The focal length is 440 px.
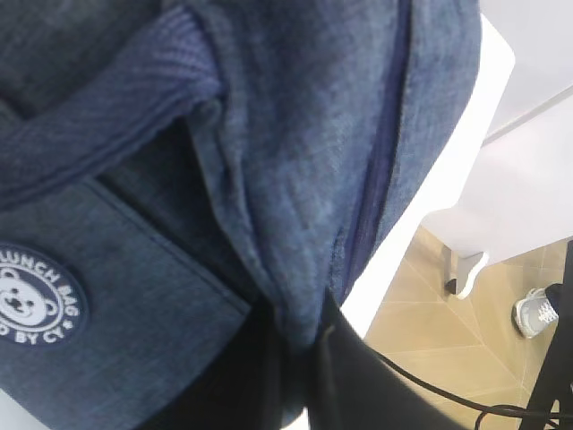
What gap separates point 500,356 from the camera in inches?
68.30

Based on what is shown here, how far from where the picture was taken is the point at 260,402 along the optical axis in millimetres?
67

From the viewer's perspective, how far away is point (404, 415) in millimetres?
64

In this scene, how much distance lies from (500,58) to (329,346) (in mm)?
595

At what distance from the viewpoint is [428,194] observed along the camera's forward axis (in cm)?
37.1

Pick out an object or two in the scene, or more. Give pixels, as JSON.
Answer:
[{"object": "round white bear logo", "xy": [31, 301]}]

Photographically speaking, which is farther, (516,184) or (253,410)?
(516,184)

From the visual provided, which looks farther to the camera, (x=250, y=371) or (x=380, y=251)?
(x=380, y=251)

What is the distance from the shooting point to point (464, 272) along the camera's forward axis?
1.797 m

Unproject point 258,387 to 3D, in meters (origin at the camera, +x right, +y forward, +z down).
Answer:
(-0.005, 0.071, 0.030)

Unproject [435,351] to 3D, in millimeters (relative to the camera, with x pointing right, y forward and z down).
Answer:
(520, 1549, 527)

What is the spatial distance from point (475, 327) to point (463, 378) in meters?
0.229

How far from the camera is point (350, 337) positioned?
91 mm

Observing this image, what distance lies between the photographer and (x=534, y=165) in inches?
53.41

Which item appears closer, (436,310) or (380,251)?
(380,251)

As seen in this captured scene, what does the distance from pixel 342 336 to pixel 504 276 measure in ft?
6.966

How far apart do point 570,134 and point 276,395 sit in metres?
1.410

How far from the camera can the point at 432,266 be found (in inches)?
68.03
